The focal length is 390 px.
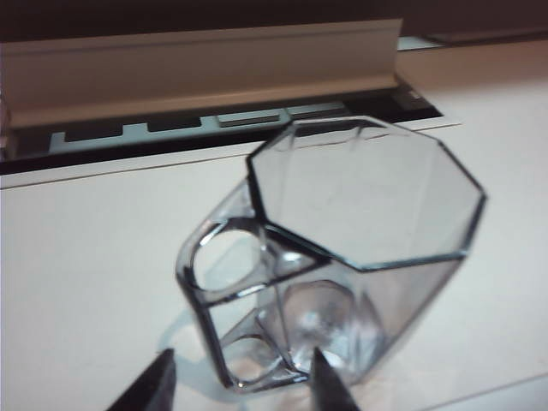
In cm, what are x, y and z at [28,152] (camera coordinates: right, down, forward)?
(-19.4, -4.1, 29.9)

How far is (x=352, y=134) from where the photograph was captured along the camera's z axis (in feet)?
0.548

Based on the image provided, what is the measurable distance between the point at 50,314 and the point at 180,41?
0.246 m

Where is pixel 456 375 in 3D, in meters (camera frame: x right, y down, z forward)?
(0.086, 0.083, 0.192)

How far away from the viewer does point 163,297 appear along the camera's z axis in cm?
21.5

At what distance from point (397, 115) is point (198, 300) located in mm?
316

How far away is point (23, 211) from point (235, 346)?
0.559 ft

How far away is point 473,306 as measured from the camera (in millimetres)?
222

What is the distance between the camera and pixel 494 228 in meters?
0.269

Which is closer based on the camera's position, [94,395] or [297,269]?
[297,269]

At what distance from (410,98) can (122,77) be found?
0.276 meters

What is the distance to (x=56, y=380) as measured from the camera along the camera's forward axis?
0.590ft

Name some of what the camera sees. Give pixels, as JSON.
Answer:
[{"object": "cup", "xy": [360, 223]}]

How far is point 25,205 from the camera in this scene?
0.849 ft

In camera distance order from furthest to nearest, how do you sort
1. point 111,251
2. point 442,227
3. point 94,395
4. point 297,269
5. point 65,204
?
point 65,204
point 111,251
point 94,395
point 442,227
point 297,269

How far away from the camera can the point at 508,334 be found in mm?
210

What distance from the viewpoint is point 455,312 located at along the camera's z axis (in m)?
0.219

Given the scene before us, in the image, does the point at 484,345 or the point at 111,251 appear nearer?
the point at 484,345
